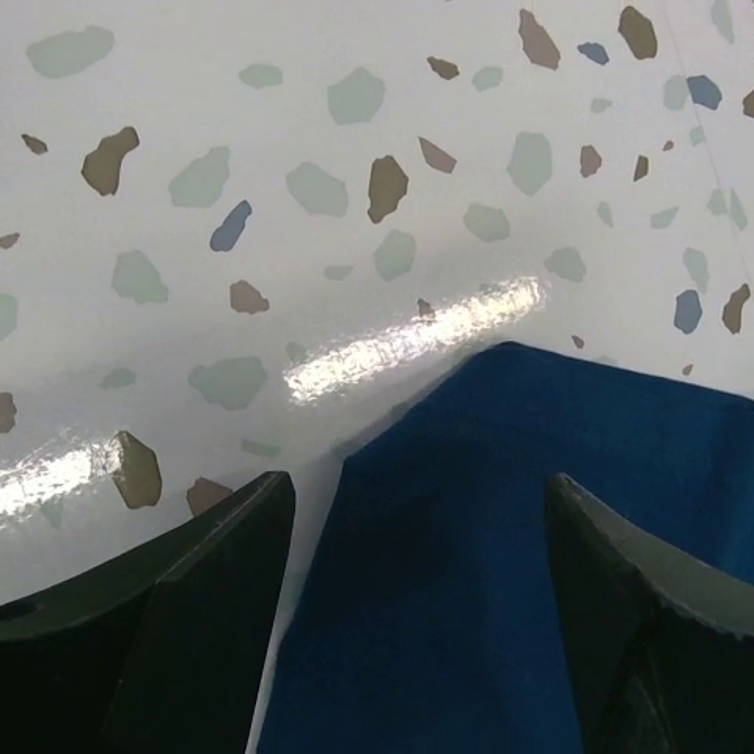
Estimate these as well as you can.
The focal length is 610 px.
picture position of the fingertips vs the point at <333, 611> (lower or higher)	Higher.
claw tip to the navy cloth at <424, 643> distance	2.4 inches.
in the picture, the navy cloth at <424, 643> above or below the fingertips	Below.
